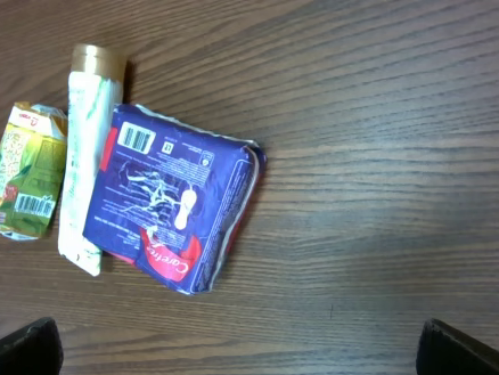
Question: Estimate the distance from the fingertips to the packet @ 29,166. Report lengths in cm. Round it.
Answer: The packet @ 29,166 is 34 centimetres away.

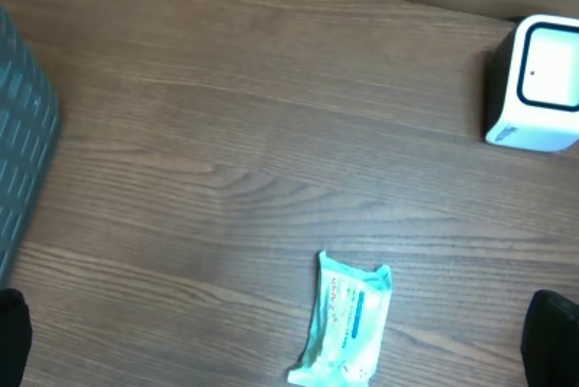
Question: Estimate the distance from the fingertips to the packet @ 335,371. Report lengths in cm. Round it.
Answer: The packet @ 335,371 is 38 centimetres away.

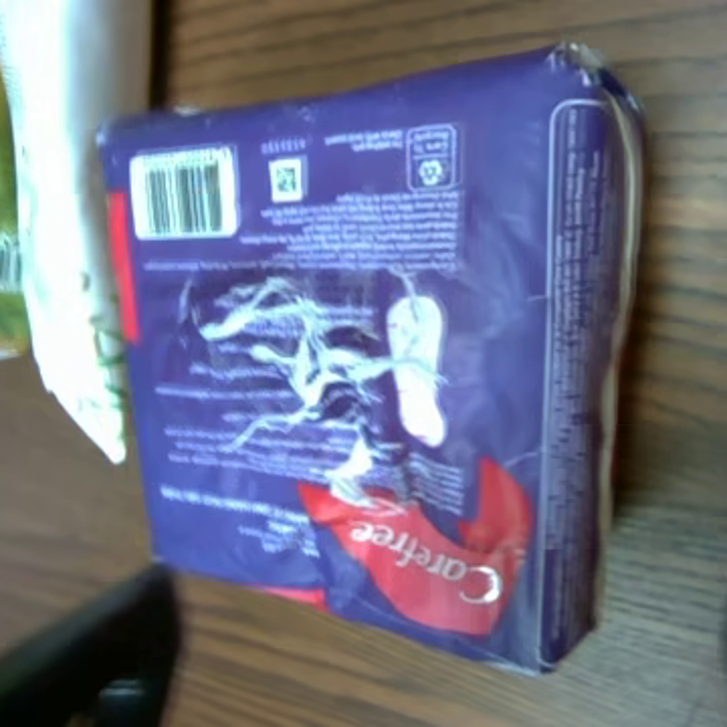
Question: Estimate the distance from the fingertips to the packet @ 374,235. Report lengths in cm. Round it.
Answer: The packet @ 374,235 is 7 centimetres away.

